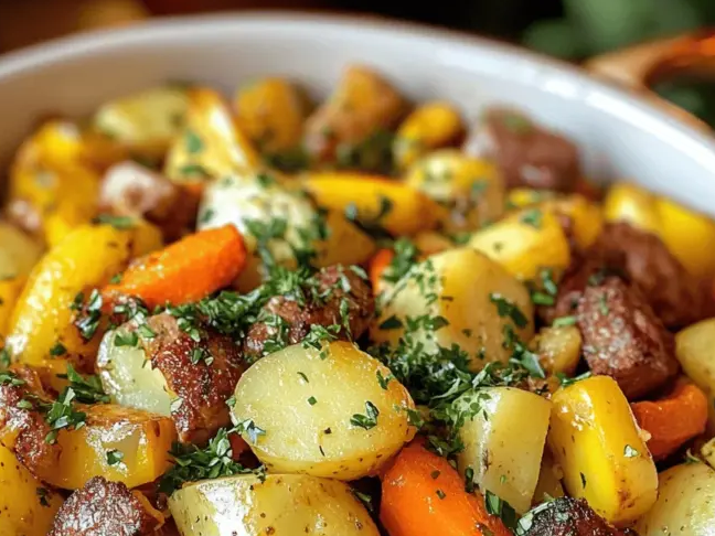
the yellow vegetable piece at (457, 306) grasp width (millimetres): 38
the yellow vegetable piece at (457, 306) depth (from camera) (millimetres): 397
